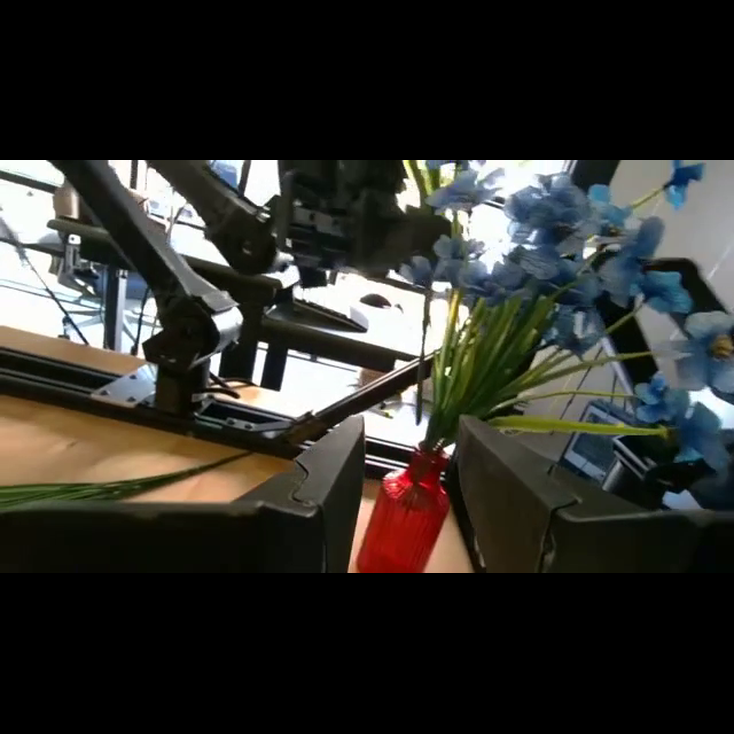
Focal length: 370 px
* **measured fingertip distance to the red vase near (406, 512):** 19 cm.
